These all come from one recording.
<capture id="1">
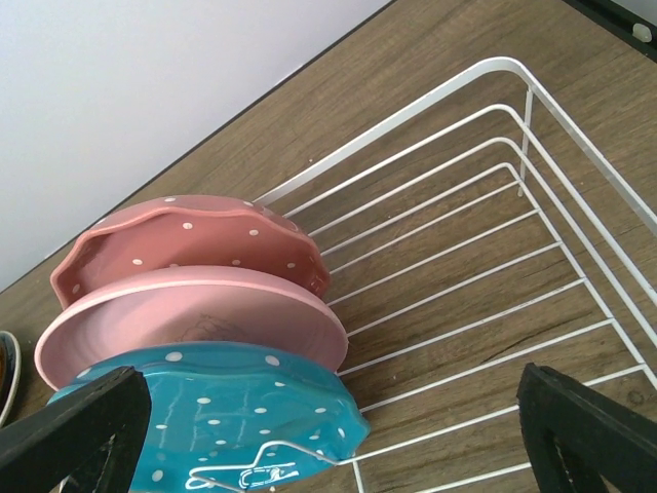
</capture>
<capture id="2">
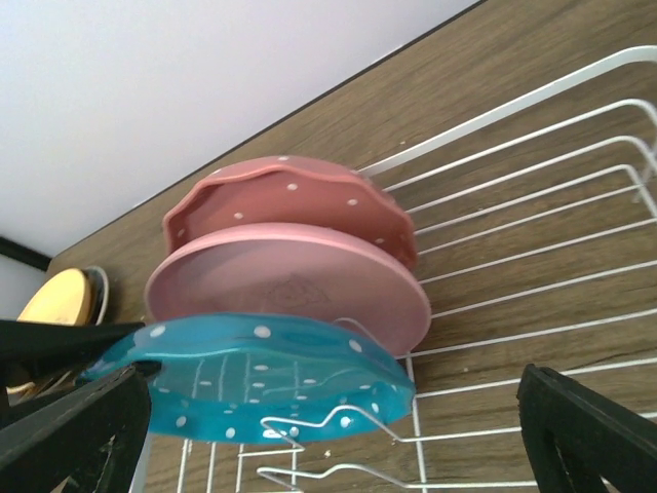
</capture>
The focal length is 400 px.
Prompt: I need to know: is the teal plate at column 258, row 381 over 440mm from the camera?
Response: No.

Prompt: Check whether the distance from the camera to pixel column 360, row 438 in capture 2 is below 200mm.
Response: No.

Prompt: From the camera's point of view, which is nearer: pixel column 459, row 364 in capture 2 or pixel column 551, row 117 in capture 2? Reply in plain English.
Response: Pixel column 459, row 364 in capture 2, it seems.

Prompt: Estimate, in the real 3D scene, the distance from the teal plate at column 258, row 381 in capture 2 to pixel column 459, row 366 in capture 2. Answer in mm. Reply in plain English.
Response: Roughly 164mm in a straight line.

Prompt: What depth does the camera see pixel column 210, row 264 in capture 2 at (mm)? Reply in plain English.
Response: It's roughly 266mm from the lens.

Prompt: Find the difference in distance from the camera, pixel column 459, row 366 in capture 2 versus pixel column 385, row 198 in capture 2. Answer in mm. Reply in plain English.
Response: 61mm farther.

